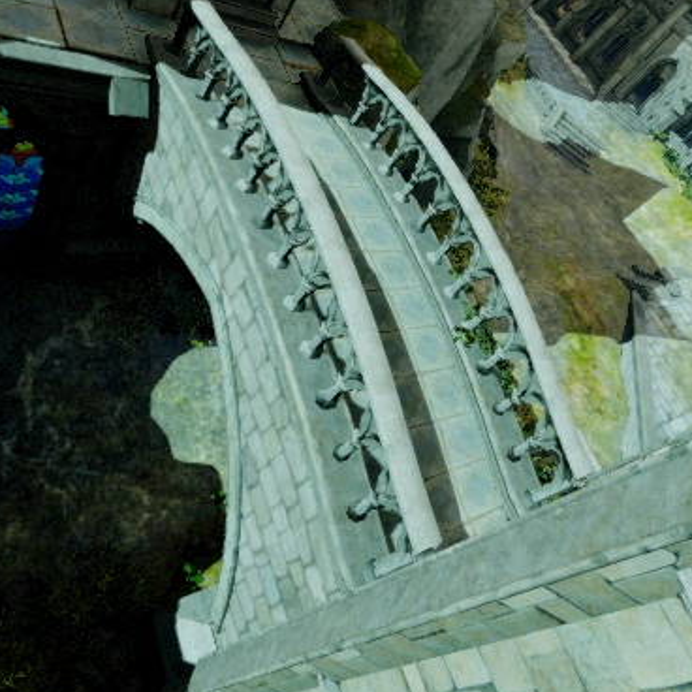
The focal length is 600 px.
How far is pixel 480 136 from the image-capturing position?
25398 mm

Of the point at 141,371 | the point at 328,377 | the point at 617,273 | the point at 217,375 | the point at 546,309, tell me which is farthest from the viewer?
the point at 617,273

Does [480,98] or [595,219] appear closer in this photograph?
[480,98]

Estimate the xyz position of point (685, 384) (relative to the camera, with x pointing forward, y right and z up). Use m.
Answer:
(24.20, 13.93, -1.52)

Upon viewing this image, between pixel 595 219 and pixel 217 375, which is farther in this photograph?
pixel 595 219

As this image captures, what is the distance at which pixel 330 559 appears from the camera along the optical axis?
729cm

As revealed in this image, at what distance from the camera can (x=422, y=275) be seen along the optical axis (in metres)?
9.85

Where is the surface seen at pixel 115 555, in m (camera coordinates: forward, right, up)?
(11.94, -4.30, -3.88)

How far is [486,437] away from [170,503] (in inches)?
280

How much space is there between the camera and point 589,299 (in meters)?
25.5

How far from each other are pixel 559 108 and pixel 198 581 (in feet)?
103

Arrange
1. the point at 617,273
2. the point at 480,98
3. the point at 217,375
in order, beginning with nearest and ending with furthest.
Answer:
the point at 217,375 → the point at 480,98 → the point at 617,273

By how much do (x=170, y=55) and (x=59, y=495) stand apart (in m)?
8.51

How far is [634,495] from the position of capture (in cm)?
384

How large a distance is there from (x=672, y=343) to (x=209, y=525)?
21.5 meters

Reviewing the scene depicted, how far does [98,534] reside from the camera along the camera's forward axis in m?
12.1

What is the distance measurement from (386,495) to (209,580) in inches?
269

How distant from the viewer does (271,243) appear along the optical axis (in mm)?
8297

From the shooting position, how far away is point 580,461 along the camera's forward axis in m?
8.29

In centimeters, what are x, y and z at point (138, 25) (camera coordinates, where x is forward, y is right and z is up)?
(1045, -369, 573)

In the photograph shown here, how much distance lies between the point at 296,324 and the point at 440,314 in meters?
2.81

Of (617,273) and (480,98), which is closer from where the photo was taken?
(480,98)

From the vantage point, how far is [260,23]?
12.0 m
